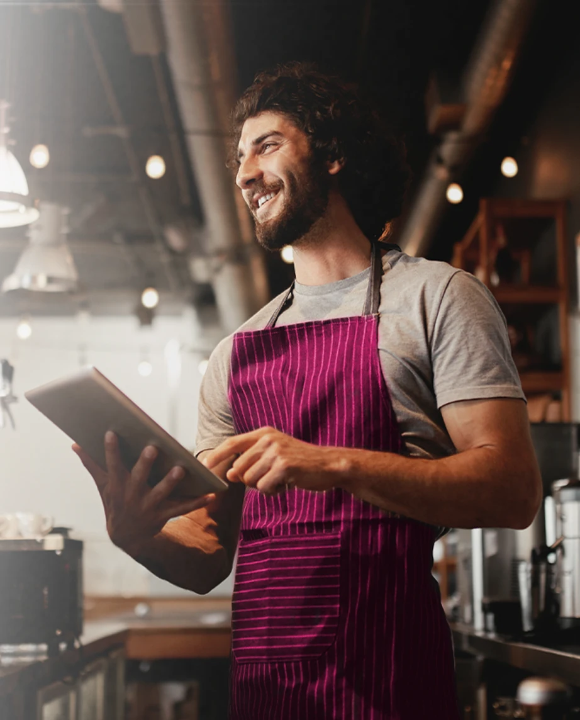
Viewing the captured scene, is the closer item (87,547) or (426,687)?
(426,687)

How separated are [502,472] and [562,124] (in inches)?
148

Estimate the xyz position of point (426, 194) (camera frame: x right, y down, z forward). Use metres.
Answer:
(0.85, -1.02, 5.75)

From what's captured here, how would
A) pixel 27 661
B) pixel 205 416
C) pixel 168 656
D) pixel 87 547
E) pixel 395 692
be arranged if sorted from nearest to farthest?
pixel 395 692 < pixel 205 416 < pixel 27 661 < pixel 168 656 < pixel 87 547

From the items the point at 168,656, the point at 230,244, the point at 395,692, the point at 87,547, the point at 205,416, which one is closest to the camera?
the point at 395,692

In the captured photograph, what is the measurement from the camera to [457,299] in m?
1.29

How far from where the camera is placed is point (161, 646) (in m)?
4.82

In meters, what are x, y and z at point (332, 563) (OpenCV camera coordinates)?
(0.06, 0.27, 1.24)

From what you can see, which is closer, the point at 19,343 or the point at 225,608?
the point at 225,608

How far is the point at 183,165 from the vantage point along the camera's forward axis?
674cm

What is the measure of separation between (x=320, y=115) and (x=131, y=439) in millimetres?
714

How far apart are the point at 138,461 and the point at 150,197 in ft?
20.1

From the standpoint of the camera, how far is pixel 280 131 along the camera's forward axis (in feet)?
5.19

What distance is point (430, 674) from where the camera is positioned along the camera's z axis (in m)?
1.23

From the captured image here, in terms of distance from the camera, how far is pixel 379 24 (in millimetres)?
4852

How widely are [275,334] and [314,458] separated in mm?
360

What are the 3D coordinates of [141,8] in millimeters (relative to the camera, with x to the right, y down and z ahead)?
(-596, -1409, 3717)

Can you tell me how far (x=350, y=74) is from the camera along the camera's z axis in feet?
17.7

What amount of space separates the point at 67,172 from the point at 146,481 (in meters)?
5.85

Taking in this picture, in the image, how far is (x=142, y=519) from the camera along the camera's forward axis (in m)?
1.29

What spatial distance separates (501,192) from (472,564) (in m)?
3.54

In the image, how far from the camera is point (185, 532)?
4.73 ft
